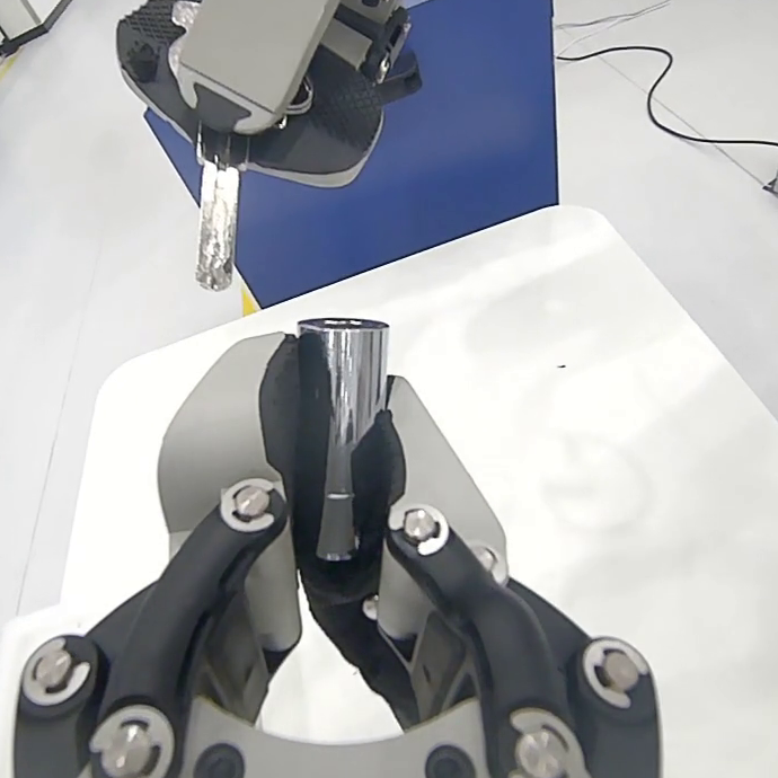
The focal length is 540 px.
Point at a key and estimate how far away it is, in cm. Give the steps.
Position in the image: (213, 222)
Opposite edges: (213, 290), (221, 162)
Size in pixels = √((221 - 213)² + (290 - 162)²) = 128 px
Actual size ≈ 2.6 cm
Depth = focal length × actual size / size in pixels = 540 × 2.6 / 128 = 11.0 cm
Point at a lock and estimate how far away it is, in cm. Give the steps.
Position in the image: (342, 420)
Opposite edges: (345, 318), (345, 557)
Size in pixels = 557 - 318 = 239 px
Actual size ≈ 5.0 cm
Depth = focal length × actual size / size in pixels = 540 × 5.0 / 239 = 11.3 cm
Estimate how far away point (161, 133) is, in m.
0.55
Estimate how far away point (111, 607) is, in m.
0.42
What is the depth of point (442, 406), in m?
0.48
